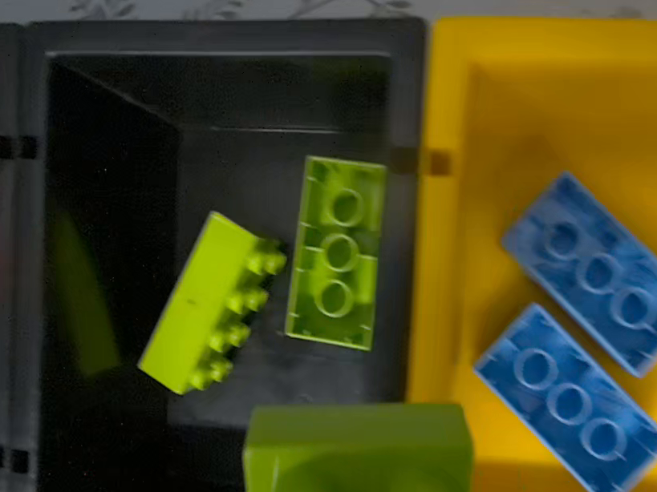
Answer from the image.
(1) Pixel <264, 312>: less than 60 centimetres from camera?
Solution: Yep
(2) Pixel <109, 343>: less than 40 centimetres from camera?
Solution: Yep
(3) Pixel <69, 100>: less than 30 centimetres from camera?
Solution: Yep
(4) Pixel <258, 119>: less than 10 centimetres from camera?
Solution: Nope
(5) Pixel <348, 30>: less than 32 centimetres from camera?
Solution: Yep
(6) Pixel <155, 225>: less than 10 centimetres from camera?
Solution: Nope
